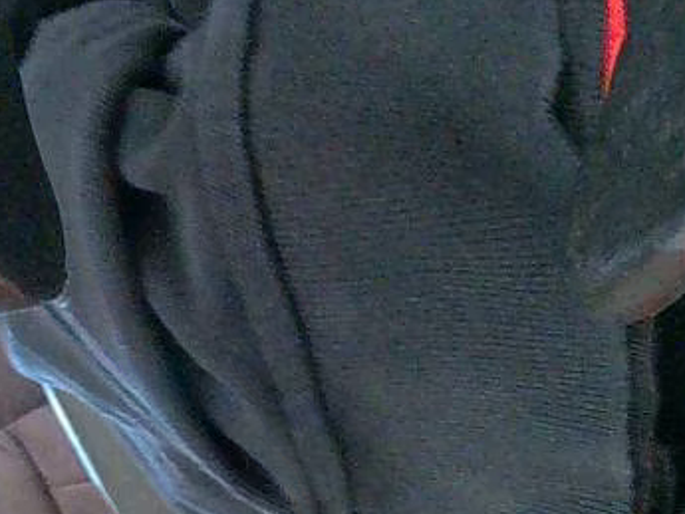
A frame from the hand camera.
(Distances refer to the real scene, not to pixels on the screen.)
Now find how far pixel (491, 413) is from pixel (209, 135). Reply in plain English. Approximately 6.9 centimetres.
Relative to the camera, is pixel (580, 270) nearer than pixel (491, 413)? Yep.
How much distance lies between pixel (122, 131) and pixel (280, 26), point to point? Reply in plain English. Roughly 3.6 centimetres in a straight line.
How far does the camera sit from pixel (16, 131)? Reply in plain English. Pixel (16, 131) sits about 8.5 centimetres away.
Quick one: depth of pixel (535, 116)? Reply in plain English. Its depth is about 11.8 centimetres.
